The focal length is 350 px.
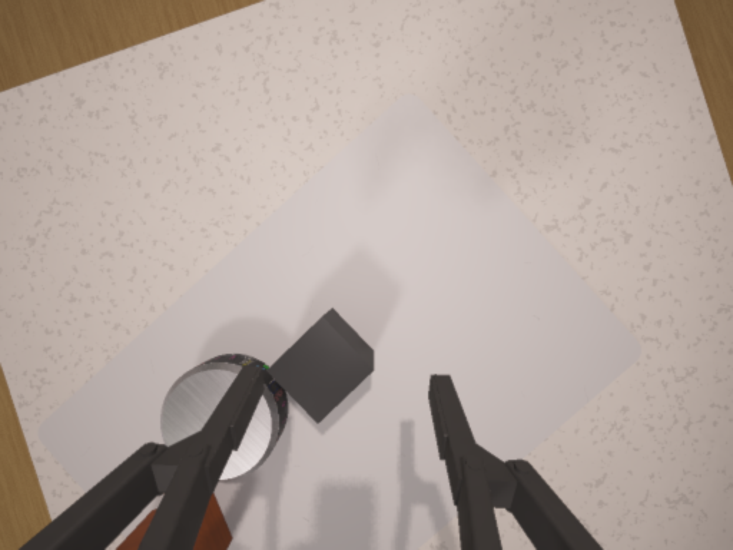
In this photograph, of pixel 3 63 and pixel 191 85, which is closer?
pixel 191 85

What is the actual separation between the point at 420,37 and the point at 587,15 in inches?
5.08

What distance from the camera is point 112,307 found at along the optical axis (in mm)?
280

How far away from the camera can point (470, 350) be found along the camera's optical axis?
27.1 cm

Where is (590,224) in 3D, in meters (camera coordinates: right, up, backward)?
(0.173, 0.039, -0.269)

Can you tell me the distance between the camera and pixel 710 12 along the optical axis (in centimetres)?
109.5

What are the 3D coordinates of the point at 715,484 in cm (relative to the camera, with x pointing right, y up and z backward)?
(27.0, -16.2, -26.9)

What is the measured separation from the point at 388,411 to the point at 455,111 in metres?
0.241

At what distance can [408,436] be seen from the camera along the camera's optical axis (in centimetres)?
27.3

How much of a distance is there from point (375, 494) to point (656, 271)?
279 millimetres

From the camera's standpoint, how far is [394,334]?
273 millimetres

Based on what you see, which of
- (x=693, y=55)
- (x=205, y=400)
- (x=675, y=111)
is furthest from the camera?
(x=693, y=55)

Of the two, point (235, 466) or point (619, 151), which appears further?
point (619, 151)

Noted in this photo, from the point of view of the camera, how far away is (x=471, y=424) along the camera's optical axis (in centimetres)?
27.2

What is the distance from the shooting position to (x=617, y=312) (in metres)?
0.269

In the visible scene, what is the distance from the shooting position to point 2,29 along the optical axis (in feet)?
3.791

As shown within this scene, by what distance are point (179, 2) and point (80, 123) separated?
1.217 meters
